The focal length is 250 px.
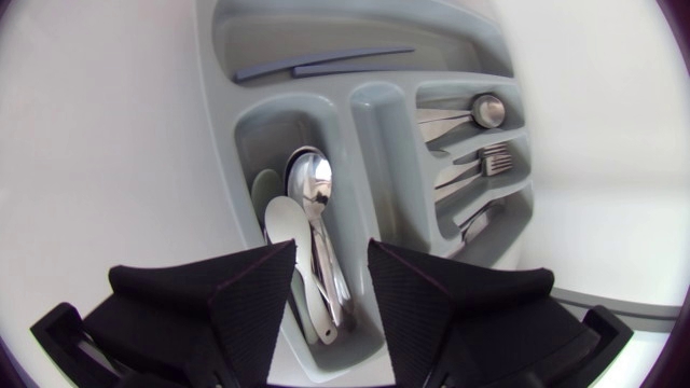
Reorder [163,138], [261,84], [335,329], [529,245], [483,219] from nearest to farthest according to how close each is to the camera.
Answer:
[163,138], [261,84], [335,329], [483,219], [529,245]

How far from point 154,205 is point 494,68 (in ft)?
1.292

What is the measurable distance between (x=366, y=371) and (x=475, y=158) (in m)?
0.273

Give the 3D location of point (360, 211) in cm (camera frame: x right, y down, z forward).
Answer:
(1.5, 1.8, 14.1)

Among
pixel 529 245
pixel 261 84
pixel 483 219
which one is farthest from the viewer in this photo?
pixel 529 245

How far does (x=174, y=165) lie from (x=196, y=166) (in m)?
0.015

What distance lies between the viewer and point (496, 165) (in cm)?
27.6

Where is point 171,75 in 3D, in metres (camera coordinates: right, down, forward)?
(-0.104, -0.068, 0.121)

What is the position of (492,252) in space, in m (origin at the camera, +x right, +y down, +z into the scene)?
(0.178, 0.081, 0.229)

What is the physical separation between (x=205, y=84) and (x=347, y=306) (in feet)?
0.594

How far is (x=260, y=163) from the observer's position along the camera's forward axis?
5.76 inches

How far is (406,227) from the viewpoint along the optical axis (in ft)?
0.585

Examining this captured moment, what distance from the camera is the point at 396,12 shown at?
182mm

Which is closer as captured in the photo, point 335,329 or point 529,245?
point 335,329

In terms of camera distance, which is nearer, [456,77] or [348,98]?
[348,98]

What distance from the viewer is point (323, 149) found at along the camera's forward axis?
0.485ft

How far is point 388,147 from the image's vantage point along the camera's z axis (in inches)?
6.74

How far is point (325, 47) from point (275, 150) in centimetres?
9.1

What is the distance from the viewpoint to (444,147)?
0.206 m

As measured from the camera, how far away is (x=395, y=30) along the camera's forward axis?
0.677ft

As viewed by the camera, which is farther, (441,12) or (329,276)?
(441,12)

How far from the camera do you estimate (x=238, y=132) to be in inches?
4.66

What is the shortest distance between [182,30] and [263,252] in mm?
154
